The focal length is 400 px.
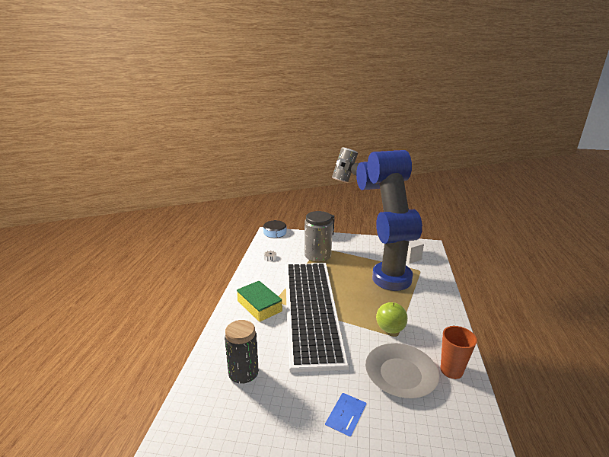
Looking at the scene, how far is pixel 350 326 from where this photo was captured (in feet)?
3.346

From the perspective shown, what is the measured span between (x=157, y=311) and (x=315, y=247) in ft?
4.014

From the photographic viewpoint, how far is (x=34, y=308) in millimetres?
2126

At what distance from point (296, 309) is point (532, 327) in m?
1.558

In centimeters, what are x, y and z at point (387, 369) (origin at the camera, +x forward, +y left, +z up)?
(88.6, -18.4, -31.2)

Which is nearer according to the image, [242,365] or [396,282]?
[242,365]

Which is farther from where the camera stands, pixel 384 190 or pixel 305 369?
pixel 384 190

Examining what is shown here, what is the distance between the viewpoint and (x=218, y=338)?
97.5cm

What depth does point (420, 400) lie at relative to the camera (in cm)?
81.9

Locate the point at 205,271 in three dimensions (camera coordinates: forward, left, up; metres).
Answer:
(2.461, 0.610, -0.264)

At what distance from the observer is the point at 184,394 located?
825mm

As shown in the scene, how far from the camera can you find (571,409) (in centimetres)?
159.2

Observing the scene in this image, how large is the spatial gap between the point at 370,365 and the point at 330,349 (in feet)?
0.320

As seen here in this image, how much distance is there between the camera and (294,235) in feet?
4.795

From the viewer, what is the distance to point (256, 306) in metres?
1.024

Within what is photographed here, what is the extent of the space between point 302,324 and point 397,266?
0.334 m
